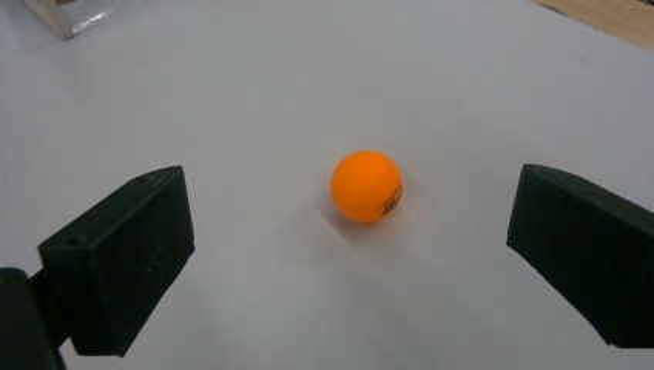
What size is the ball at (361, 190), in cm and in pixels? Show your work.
True size ≈ 3.9 cm
Opposite edges: (340, 212), (391, 161)
Apparent size = √((391 - 340)² + (212 - 161)²) = 72 px
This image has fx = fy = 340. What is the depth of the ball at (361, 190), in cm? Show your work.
Distance from the camera = focal length × true size / apparent size = 340 × 3.9 / 72 = 18.4 cm
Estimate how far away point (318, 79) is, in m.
0.27
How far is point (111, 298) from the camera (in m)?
0.06
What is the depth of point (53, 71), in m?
0.30
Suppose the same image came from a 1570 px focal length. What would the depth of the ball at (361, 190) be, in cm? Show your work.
Distance from the camera = focal length × true size / apparent size = 1570 × 3.9 / 72 = 85.0 cm
